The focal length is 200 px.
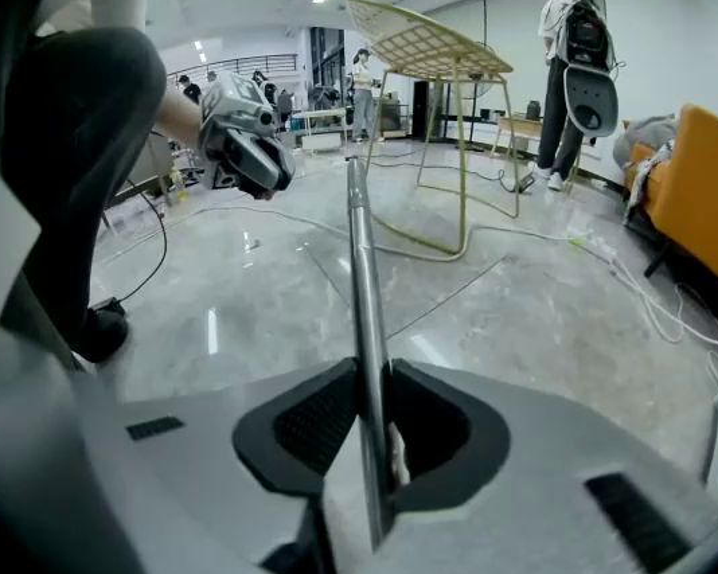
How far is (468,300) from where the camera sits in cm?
33.6

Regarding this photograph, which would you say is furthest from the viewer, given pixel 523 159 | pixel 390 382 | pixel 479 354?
pixel 523 159

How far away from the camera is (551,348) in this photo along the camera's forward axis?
24.2 centimetres

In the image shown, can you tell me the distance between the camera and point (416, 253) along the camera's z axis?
0.450 metres

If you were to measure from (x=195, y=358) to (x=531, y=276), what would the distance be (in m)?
0.667

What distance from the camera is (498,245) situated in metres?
0.450

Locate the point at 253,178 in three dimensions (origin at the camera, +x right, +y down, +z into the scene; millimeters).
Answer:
(-128, -125, 206)

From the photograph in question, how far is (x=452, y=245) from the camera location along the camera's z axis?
1.522ft

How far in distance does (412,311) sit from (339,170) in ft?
3.907

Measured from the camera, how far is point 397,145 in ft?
7.496

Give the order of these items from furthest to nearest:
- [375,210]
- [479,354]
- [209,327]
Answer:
[375,210] > [209,327] > [479,354]

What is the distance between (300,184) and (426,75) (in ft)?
2.630

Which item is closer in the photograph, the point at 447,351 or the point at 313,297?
the point at 447,351

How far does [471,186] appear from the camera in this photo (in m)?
0.831

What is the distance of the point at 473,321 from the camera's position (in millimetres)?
303

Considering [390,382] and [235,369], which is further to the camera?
[235,369]

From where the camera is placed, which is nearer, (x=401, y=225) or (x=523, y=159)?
(x=401, y=225)

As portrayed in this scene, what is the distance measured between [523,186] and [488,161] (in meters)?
1.059

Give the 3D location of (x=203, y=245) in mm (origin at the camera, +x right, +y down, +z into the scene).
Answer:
(-510, -122, 571)

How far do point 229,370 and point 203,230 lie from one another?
2.134 ft

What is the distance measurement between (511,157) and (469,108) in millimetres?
1293

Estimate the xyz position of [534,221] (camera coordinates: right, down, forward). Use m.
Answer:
(0.615, -0.215, 0.540)

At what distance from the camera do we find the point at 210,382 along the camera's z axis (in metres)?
0.260
